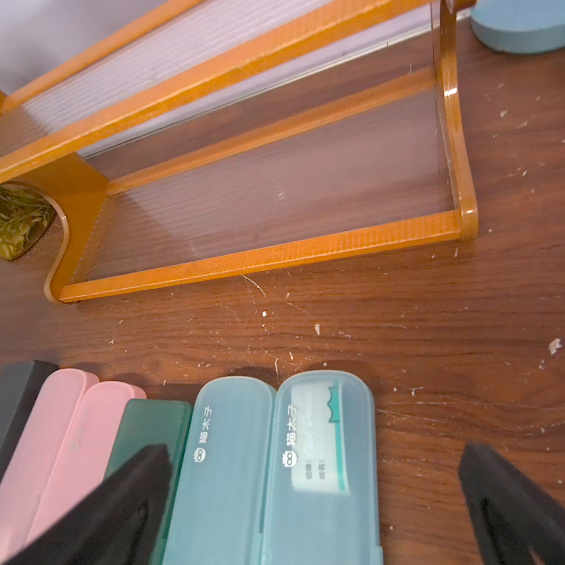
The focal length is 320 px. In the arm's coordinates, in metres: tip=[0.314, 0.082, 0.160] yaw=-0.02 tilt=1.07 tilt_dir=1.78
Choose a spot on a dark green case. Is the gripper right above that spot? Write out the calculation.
Dark green case: at (154, 420)
Going straight down, the gripper lands at: (388, 482)
Error right in the image ≈ -0.192 m
Error up in the image ≈ 0.043 m
Image right, in the arm's axes = (cos(yaw), sin(yaw)) = (cos(-0.02), sin(-0.02)) = (1.000, -0.020)
Image up, in the arm's axes = (-sin(yaw), cos(yaw)) = (0.020, 1.000)
Move = error right × image right + error up × image up = -0.192 × (1.000, -0.020) + 0.043 × (0.020, 1.000) = (-0.191, 0.047) m
Target = tip + move = (0.314, 0.082) + (-0.191, 0.047) = (0.123, 0.129) m
Distance to move = √((-0.191)² + 0.047²) = 0.197 m
Lined up (within 0.02 m)? 0.197 ≥ 0.02, so no
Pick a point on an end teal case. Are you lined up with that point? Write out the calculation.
End teal case: at (217, 512)
Going straight down, the gripper lands at: (388, 482)
Error right in the image ≈ -0.123 m
Error up in the image ≈ -0.018 m
Image right, in the arm's axes = (cos(yaw), sin(yaw)) = (cos(-0.02), sin(-0.02)) = (1.000, -0.020)
Image up, in the arm's axes = (-sin(yaw), cos(yaw)) = (0.020, 1.000)
Move = error right × image right + error up × image up = -0.123 × (1.000, -0.020) + (-0.018) × (0.020, 1.000) = (-0.123, -0.016) m
Target = tip + move = (0.314, 0.082) + (-0.123, -0.016) = (0.191, 0.066) m
Distance to move = √((-0.123)² + (-0.016)²) = 0.124 m
Lined up (within 0.02 m)? 0.124 ≥ 0.02, so no
